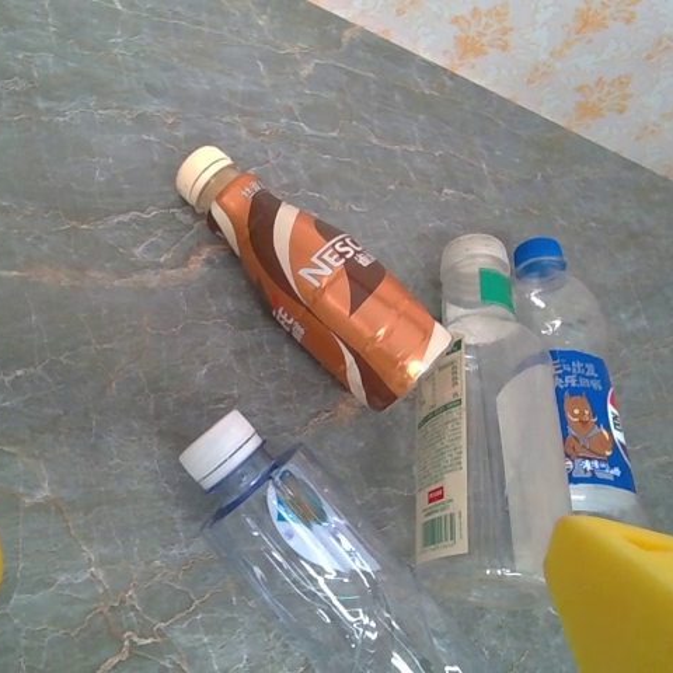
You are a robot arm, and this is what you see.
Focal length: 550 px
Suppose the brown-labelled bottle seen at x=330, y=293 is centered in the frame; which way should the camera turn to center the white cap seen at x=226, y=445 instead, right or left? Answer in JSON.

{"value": "left"}

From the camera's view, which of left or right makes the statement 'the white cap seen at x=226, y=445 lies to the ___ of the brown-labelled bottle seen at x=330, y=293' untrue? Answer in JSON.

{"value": "right"}

